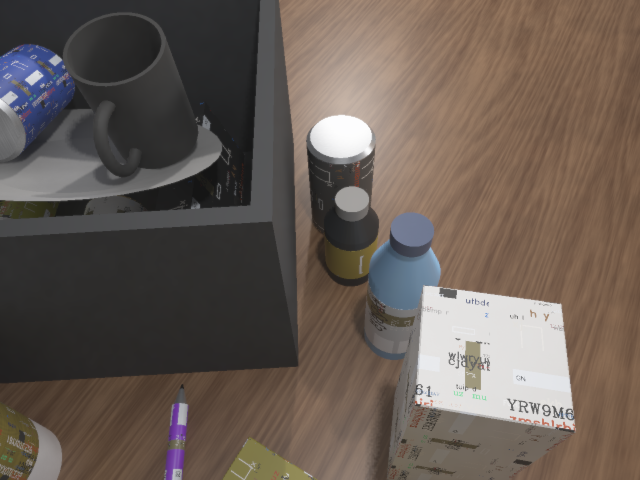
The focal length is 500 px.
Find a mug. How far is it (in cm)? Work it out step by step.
Location: (137, 102)
Opposite edges: (91, 107), (178, 74)
Span in the image = sqrt((178 - 91)^2 + (107 - 74)^2) = 93 px
Physical span ≈ 7.0 cm
Depth = focal length * physical span / span in the image = 500 * 7.0 / 93 = 37.6 cm
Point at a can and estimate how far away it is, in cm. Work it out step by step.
Location: (338, 161)
Opposite edges: (309, 175), (373, 171)
Span in the image = sqrt((373 - 309)^2 + (175 - 171)^2) = 64 px
Physical span ≈ 6.2 cm
Depth = focal length * physical span / span in the image = 500 * 6.2 / 64 = 48.4 cm
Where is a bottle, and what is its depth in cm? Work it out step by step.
Location: (350, 237)
Opposite edges: (324, 236), (377, 236)
Span in the image = 377 - 324 = 53 px
Physical span ≈ 4.9 cm
Depth = focal length * physical span / span in the image = 500 * 4.9 / 53 = 46.2 cm
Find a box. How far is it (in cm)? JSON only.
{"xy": [480, 388], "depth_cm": 25.2}
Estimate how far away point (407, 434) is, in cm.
29.2
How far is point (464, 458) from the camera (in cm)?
31.1
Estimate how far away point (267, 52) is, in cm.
38.3
